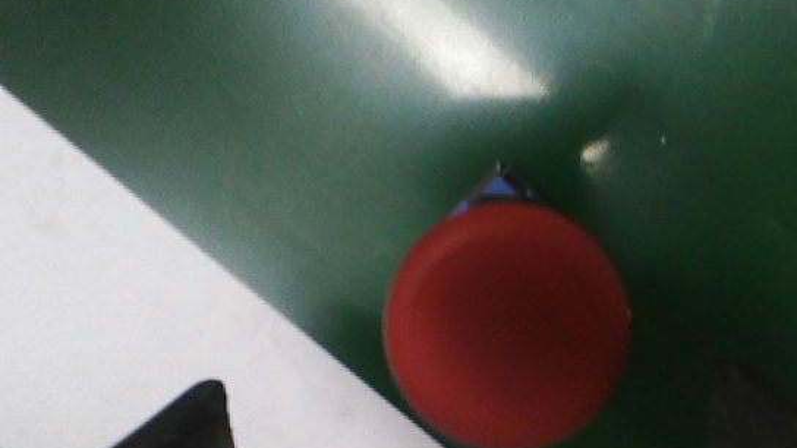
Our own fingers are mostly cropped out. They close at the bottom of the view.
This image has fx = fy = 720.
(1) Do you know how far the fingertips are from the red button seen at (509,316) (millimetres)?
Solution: 20 millimetres.
